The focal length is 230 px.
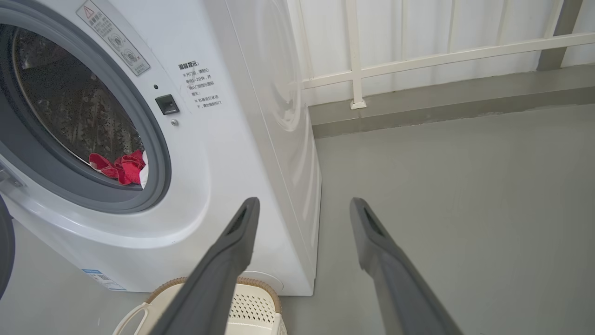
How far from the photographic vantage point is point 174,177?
353mm

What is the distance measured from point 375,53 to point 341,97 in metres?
0.245

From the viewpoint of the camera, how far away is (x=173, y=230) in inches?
16.95

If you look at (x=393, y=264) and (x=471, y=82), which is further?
(x=471, y=82)

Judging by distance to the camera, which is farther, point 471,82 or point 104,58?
point 471,82

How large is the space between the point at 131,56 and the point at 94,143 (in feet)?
1.285

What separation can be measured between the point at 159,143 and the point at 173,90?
0.087 meters

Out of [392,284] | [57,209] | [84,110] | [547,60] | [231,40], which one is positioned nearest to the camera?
[392,284]

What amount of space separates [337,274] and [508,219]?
1.454 ft

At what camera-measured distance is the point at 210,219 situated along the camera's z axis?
37.2 cm

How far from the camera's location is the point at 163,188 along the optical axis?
37.3 centimetres

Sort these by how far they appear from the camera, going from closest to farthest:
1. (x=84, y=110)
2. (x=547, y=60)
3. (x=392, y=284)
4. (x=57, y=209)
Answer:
(x=392, y=284) → (x=57, y=209) → (x=84, y=110) → (x=547, y=60)

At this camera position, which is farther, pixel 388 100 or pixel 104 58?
pixel 388 100

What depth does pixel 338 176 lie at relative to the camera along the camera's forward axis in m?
0.835

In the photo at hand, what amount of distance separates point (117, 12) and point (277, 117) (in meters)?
0.224

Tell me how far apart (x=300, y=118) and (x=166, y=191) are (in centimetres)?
31.9

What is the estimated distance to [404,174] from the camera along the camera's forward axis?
758mm

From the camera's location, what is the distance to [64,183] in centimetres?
41.3

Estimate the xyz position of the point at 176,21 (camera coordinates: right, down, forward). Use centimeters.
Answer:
(-11.1, -13.7, 20.5)

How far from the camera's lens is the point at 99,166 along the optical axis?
18.21 inches

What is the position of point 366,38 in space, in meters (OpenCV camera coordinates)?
(0.297, -0.557, 0.958)

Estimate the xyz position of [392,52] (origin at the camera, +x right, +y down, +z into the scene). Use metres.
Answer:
(0.420, -0.508, 0.979)

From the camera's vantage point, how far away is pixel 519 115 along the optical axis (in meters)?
0.841
